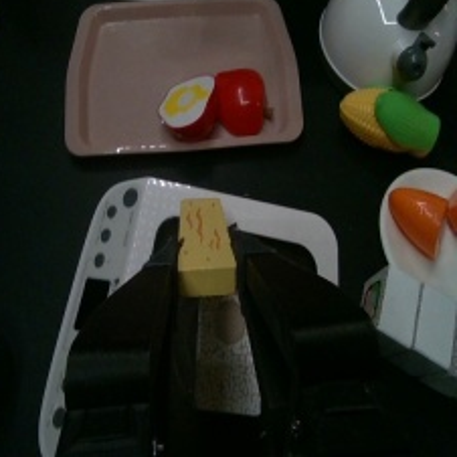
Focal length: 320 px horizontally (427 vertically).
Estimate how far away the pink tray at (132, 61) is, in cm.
31.9
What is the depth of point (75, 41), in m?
0.331
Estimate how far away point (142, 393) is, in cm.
7.0
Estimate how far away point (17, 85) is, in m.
0.321
